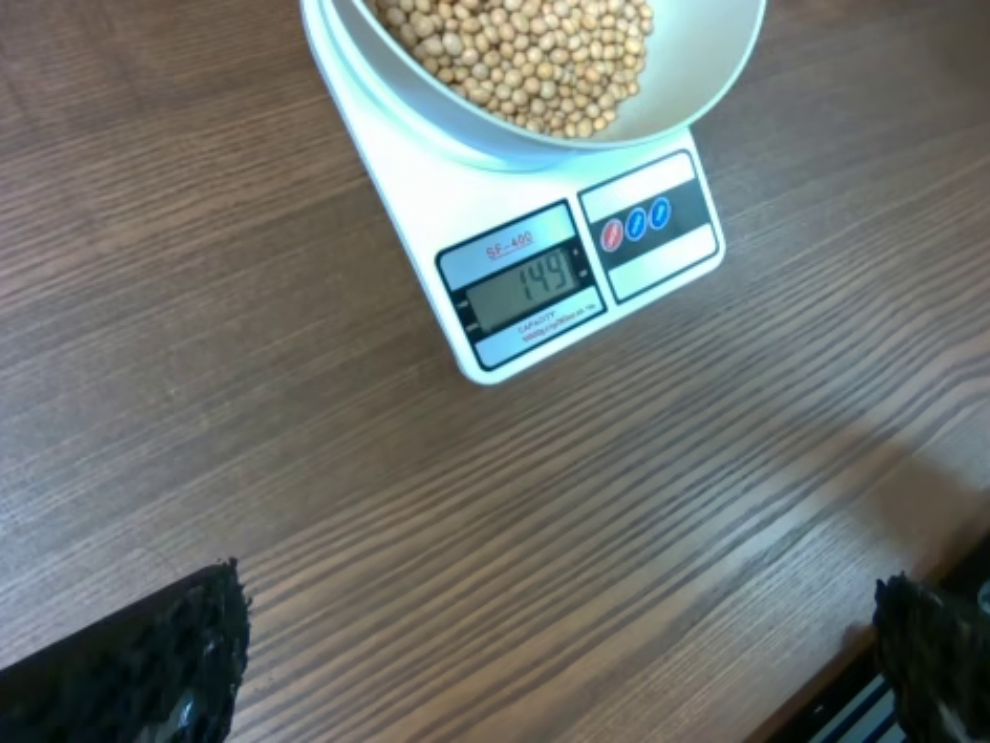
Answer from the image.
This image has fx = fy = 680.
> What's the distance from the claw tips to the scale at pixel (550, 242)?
227 millimetres.
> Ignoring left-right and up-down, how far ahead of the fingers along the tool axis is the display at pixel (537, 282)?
217 millimetres.
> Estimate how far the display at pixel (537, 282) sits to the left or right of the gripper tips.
Left by 18 millimetres.
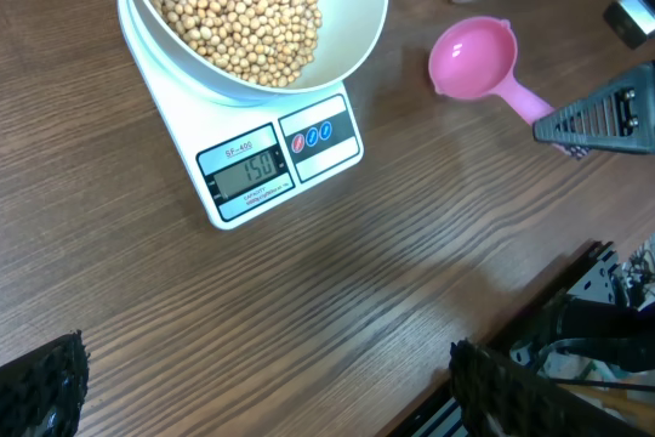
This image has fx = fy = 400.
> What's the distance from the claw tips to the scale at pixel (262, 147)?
227 millimetres.
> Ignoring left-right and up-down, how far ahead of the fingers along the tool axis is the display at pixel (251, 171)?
215 millimetres.
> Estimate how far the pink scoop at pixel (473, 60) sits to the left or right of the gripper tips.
Right by 183 millimetres.
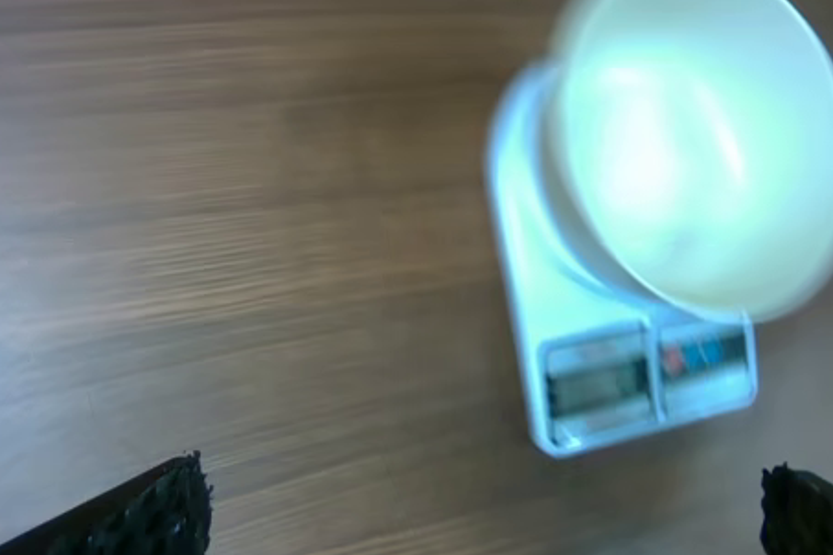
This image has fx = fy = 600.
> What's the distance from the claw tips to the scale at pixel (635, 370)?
253 millimetres.
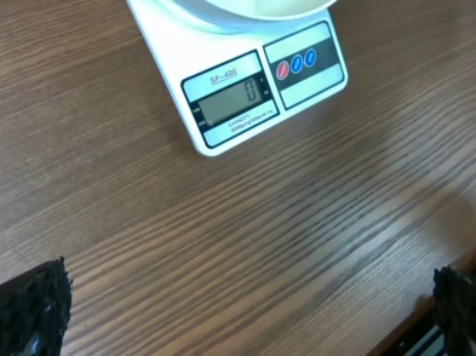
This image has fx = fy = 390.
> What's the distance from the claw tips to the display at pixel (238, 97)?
219 millimetres.
